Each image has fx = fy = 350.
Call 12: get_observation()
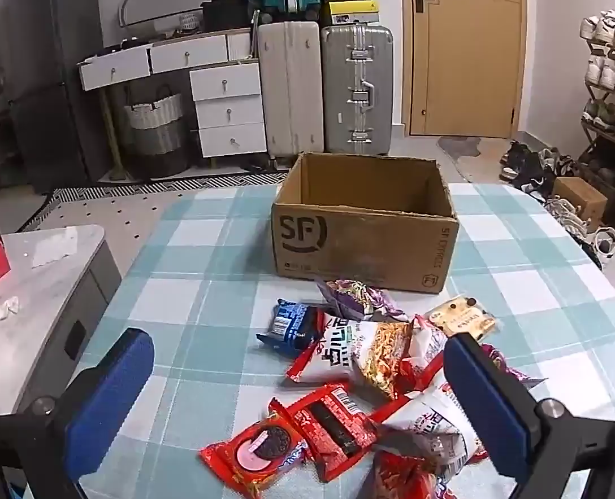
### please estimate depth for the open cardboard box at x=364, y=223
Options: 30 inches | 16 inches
16 inches

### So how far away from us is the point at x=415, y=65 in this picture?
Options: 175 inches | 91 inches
91 inches

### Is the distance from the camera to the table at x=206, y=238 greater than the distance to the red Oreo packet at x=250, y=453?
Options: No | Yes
Yes

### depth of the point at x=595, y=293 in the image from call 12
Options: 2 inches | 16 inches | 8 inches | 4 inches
16 inches

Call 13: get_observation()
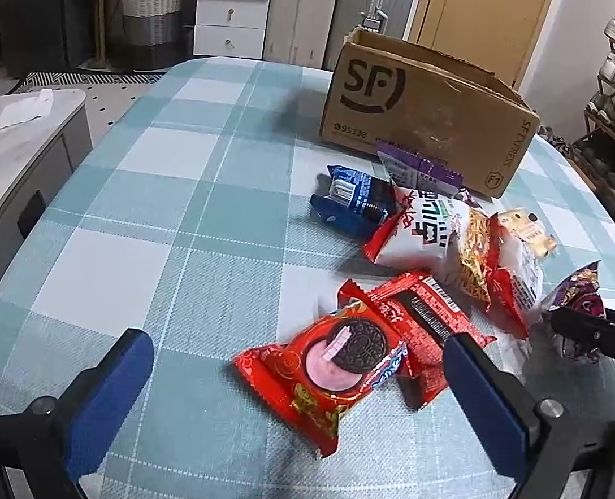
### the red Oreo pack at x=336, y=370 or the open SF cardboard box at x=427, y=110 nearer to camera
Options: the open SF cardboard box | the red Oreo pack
the red Oreo pack

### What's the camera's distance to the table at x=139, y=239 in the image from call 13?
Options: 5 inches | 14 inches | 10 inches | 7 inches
10 inches

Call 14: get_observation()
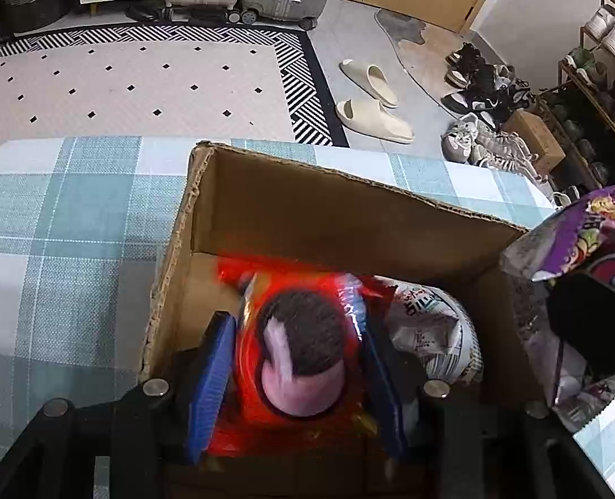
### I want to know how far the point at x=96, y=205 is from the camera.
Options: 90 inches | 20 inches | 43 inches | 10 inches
10 inches

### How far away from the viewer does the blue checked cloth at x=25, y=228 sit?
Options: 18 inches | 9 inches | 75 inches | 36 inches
9 inches

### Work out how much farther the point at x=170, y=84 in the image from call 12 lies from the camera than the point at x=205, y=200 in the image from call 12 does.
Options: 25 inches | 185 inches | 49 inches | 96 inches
49 inches

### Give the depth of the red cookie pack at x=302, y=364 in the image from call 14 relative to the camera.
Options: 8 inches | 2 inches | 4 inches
4 inches

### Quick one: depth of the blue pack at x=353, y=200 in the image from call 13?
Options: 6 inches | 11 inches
11 inches

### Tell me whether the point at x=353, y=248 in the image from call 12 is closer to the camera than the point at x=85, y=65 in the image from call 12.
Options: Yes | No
Yes

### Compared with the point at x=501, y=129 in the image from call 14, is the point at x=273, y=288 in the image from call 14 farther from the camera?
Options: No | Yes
No

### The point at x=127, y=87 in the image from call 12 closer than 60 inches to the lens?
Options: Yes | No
No

